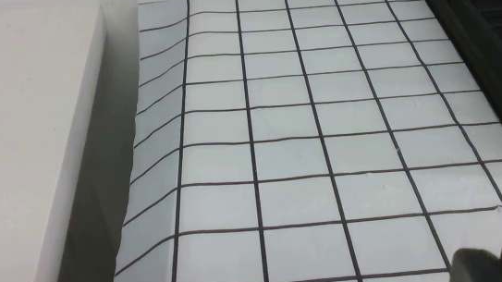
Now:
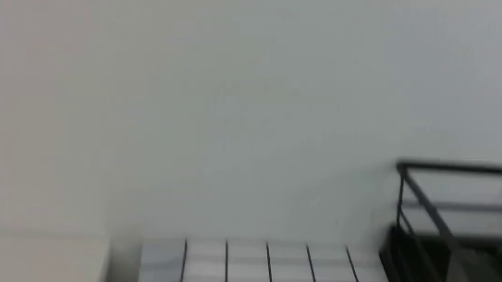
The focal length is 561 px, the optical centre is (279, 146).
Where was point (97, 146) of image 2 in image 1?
out of view
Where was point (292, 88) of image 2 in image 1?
out of view
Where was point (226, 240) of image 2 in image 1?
out of view
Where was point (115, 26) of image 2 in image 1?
out of view
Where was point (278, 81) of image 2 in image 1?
out of view
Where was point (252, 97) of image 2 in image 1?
out of view
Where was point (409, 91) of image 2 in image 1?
out of view
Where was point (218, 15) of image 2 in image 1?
out of view
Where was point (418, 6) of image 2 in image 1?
out of view
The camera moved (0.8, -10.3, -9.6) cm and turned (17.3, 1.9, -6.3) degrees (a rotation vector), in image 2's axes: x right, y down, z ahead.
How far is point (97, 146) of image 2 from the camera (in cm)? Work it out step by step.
In image 1: out of view, so can't triangulate
Depth ≈ 64.1 cm
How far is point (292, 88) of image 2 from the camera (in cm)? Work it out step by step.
In image 1: out of view, so can't triangulate
Depth ≈ 62.2 cm
